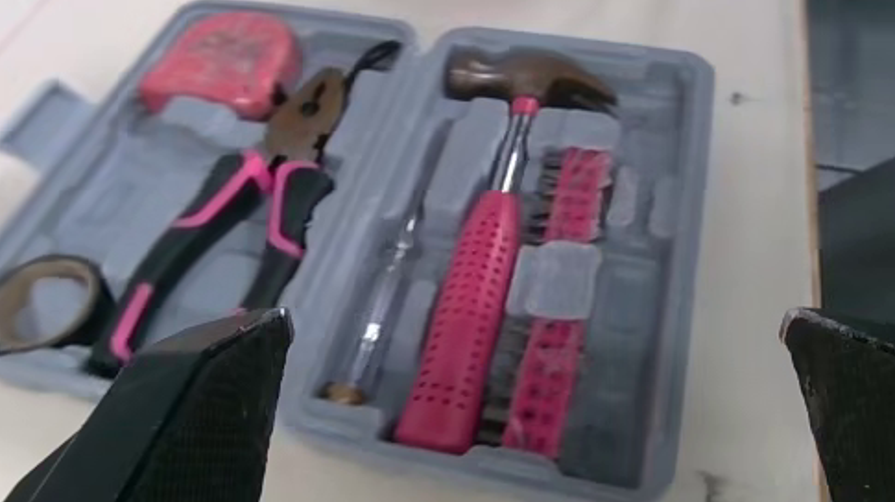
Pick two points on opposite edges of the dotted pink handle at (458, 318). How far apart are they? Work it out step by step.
Physical span ~ 2.2 cm
Edges: (433, 311), (497, 331)
Span in the image = sqrt((497 - 433)**2 + (331 - 311)**2) = 67 px
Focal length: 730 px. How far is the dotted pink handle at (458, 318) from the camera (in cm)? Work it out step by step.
Distance = focal length * physical span / span in the image = 730 * 2.2 / 67 = 24.0 cm
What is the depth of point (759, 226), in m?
0.282
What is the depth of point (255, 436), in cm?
8.7
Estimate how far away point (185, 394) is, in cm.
6.9
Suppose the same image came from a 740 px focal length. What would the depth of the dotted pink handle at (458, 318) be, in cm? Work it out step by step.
Distance = focal length * physical span / span in the image = 740 * 2.2 / 67 = 24.3 cm
